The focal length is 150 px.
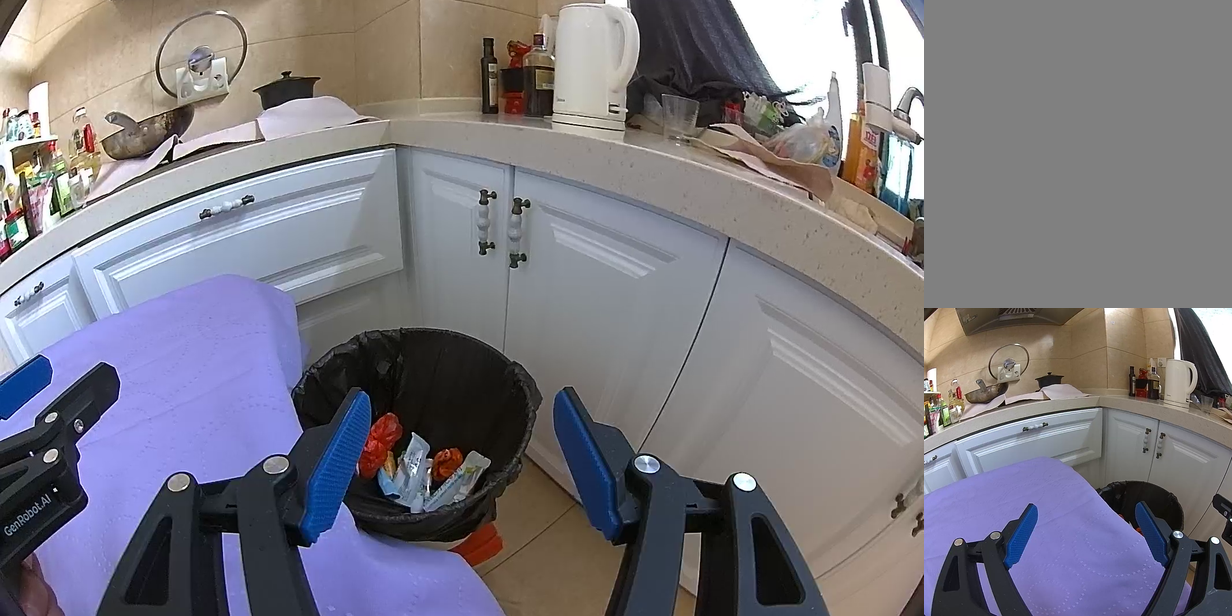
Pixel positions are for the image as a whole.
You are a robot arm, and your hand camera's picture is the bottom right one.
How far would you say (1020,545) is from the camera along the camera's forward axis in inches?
3.04

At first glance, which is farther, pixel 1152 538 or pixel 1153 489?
pixel 1153 489

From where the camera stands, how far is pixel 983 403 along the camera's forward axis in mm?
670

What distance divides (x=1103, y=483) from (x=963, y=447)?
90.9 cm

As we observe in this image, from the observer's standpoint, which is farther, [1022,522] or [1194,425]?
[1194,425]

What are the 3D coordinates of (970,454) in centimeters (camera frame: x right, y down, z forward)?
(-48.2, -3.9, 51.6)

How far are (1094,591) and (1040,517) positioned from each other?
17.2 centimetres

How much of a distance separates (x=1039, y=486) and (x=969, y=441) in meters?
0.42

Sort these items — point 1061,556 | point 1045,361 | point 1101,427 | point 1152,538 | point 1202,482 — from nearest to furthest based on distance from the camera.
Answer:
point 1152,538, point 1061,556, point 1202,482, point 1101,427, point 1045,361

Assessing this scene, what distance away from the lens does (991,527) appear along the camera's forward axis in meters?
0.23

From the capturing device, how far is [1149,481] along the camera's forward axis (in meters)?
0.66

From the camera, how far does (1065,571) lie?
166 mm

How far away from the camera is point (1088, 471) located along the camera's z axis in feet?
3.23

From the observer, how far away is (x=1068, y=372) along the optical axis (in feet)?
3.76

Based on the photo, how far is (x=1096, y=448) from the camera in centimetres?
87.6

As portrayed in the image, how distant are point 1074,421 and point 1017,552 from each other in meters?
0.71

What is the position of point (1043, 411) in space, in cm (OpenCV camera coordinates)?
(-16.5, -23.9, 65.0)

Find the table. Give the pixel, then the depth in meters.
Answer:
[1013,497], 0.316 meters
